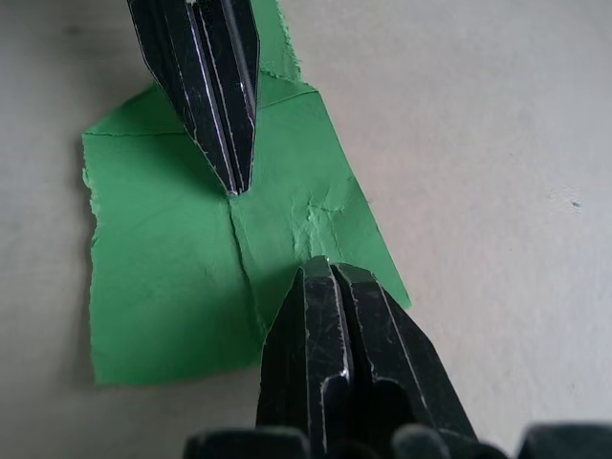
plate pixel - No plate visible
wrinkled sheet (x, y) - (152, 269)
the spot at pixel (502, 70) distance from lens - 14.5 centimetres
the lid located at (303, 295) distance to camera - Not in this picture
